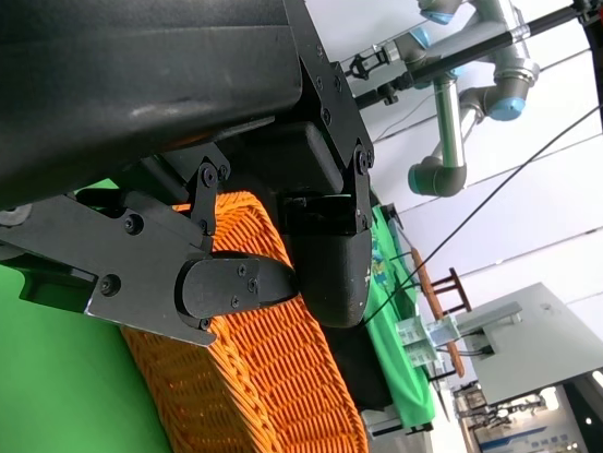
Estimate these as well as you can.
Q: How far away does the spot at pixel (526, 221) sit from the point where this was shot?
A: The spot at pixel (526, 221) sits about 1.83 m away.
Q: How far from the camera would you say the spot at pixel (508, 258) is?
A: 1.86 m, roughly.
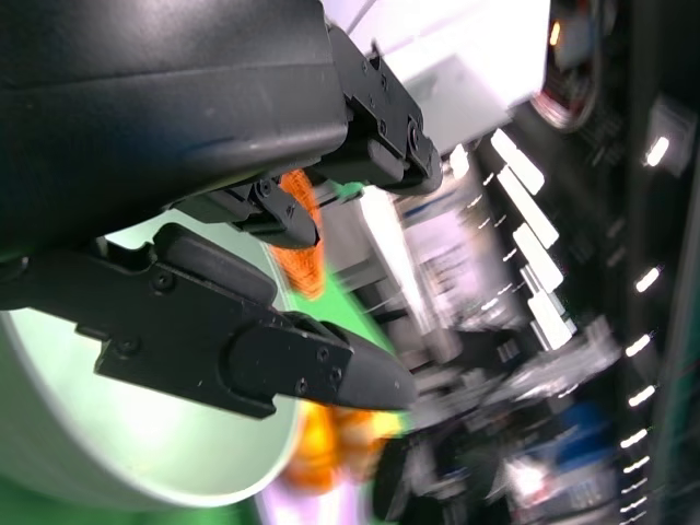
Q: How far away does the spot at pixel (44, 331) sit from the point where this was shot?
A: The spot at pixel (44, 331) sits about 0.23 m away.
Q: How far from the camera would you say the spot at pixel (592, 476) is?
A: 4.67 m, roughly.
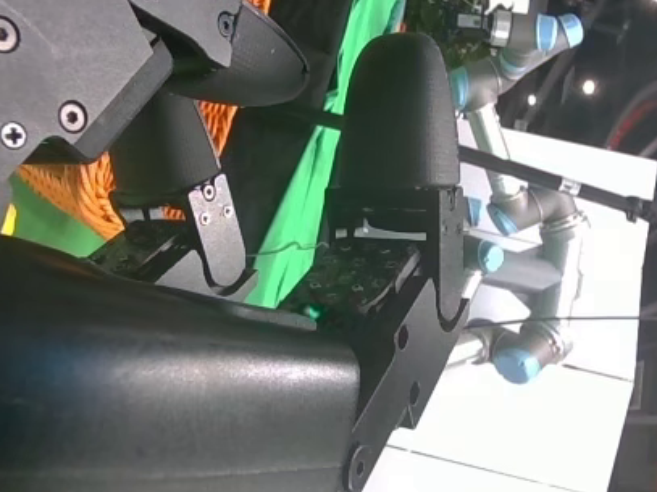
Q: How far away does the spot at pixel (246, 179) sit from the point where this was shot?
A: The spot at pixel (246, 179) sits about 0.96 m away.
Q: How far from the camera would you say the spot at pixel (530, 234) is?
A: 1.80 m, roughly.
